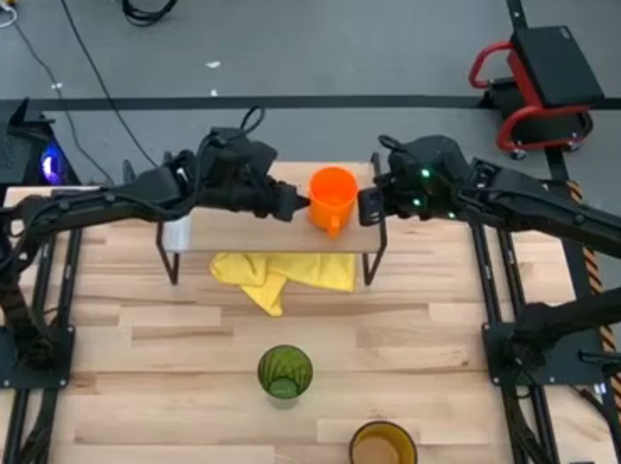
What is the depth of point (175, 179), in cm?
78.8
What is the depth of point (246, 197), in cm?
83.8
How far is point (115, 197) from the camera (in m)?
0.743
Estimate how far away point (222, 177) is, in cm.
78.4
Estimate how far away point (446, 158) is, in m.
0.701
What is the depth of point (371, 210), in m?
0.796
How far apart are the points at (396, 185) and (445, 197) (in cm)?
8.7
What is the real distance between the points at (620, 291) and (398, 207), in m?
0.335
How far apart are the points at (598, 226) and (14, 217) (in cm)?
76.0
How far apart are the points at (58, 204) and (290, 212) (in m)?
0.324
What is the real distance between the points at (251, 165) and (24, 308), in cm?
41.7
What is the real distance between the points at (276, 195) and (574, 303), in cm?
49.7
